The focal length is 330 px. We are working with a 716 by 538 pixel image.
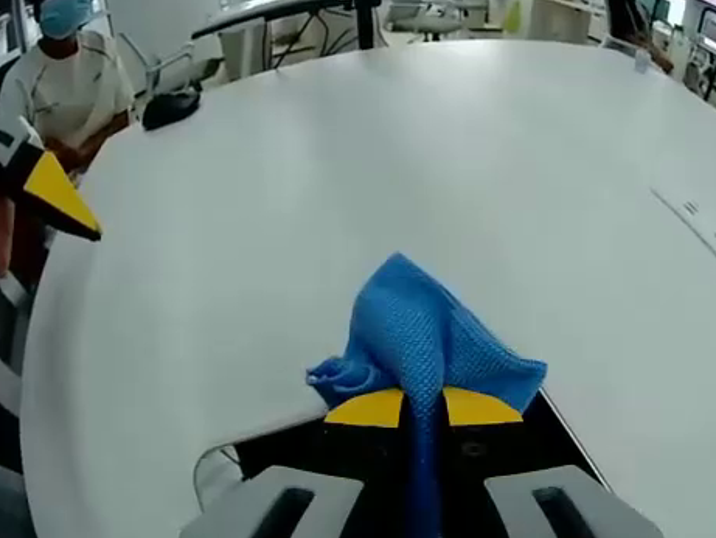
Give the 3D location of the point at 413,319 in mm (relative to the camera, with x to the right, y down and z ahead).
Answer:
(21, 20, 124)

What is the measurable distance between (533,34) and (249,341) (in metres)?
4.05

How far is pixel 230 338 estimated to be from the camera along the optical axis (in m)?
0.17

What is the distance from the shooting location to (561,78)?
350mm

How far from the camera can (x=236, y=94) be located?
0.39 m

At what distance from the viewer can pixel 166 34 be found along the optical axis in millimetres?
2625

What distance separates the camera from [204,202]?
240 millimetres

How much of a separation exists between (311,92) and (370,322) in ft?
1.07

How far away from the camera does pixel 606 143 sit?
0.780 feet

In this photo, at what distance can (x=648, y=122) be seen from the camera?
0.884 feet

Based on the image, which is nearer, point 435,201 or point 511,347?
point 511,347

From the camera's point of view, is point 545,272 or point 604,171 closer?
point 545,272

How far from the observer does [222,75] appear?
194.8cm

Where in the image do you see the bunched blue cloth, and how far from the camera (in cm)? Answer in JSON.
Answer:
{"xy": [426, 338], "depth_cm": 11.9}

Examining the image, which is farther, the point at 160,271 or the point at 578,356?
the point at 160,271

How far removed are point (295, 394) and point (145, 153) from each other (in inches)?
14.09

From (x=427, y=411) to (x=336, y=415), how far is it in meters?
0.03

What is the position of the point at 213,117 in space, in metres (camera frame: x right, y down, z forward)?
(-0.187, -0.182, 0.351)

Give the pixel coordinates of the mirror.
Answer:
(267, 450)
